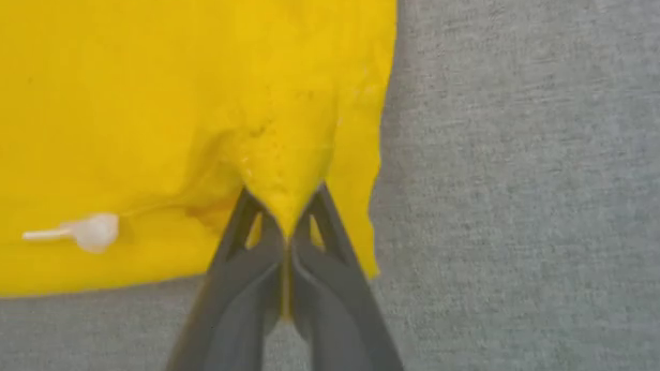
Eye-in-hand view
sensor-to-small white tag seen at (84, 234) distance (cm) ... 17.7
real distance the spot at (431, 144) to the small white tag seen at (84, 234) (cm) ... 12.0
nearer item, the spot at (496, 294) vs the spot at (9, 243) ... spot at (496, 294)
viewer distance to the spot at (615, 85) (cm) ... 14.5
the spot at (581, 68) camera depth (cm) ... 14.8
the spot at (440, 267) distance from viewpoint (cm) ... 15.3
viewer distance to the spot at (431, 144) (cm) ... 15.7
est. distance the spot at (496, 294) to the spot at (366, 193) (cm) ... 4.2
